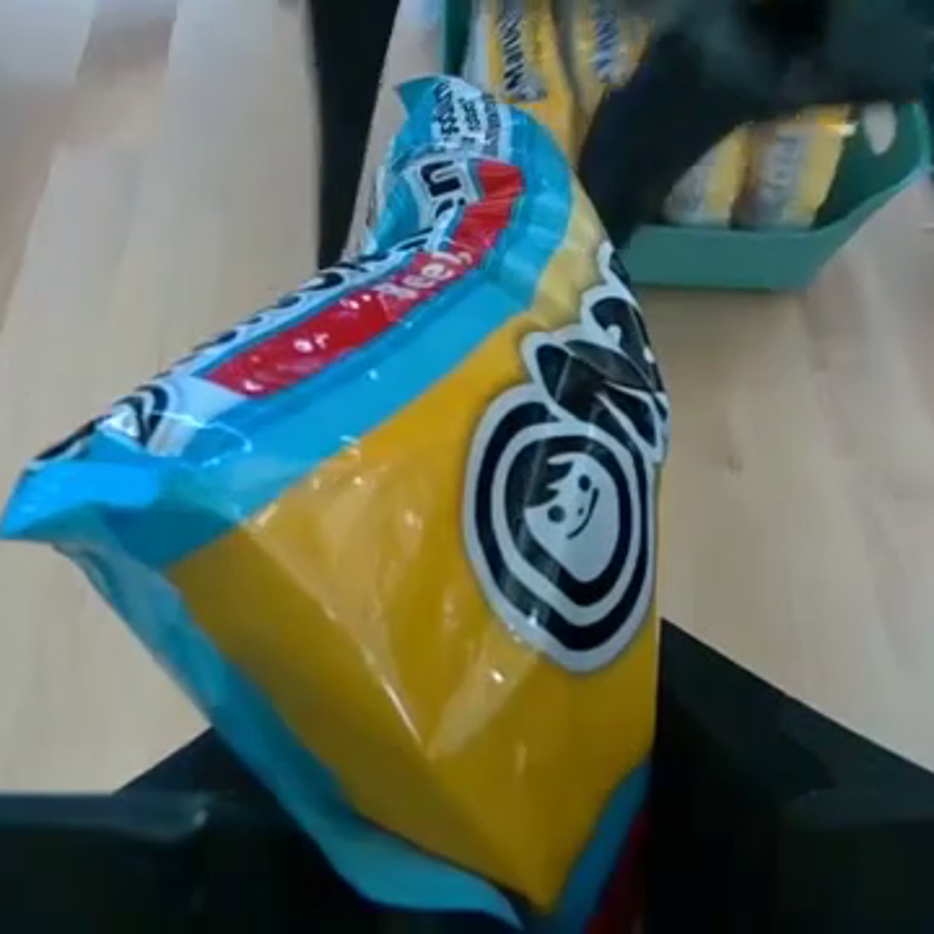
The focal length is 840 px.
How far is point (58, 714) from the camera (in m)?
0.30
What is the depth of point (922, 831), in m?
0.04
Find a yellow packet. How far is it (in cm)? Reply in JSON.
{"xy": [797, 146], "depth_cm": 32.9}
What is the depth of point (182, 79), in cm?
46.7
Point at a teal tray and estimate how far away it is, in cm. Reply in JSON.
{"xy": [688, 258], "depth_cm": 37.9}
